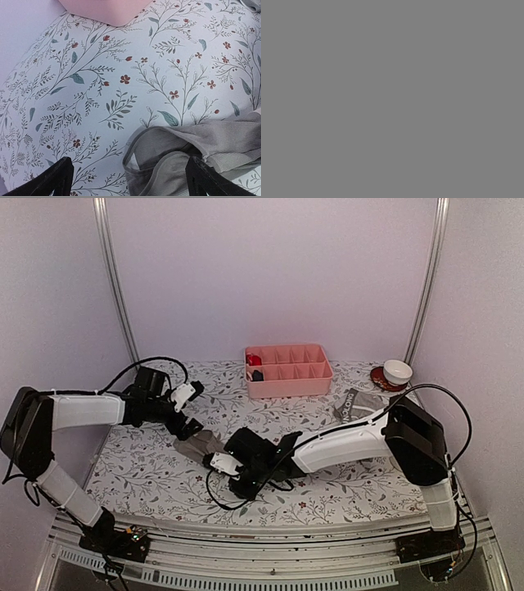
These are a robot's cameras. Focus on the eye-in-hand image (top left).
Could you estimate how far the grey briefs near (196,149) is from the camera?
15.1 cm
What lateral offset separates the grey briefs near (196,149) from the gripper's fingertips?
8.2 cm to the right
